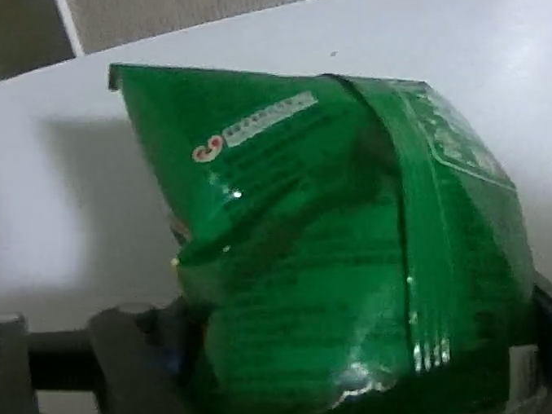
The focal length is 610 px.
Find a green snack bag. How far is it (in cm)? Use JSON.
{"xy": [356, 270], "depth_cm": 10.2}
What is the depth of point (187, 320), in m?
0.107
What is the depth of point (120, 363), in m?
0.079
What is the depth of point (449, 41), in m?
0.245
